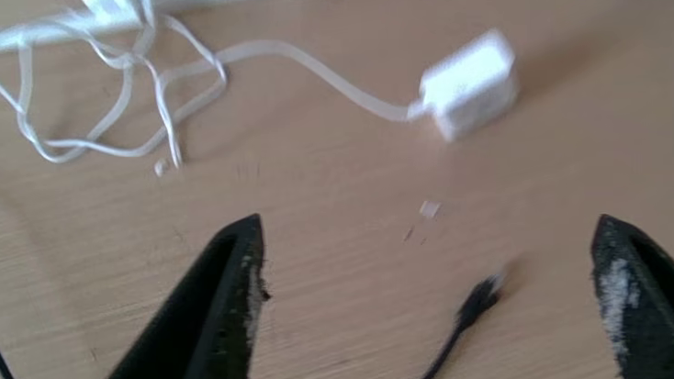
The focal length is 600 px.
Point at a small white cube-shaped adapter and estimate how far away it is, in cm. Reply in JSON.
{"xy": [470, 83], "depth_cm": 38.4}
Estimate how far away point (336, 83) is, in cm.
44.1
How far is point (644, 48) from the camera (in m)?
0.454
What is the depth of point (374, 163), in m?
0.418
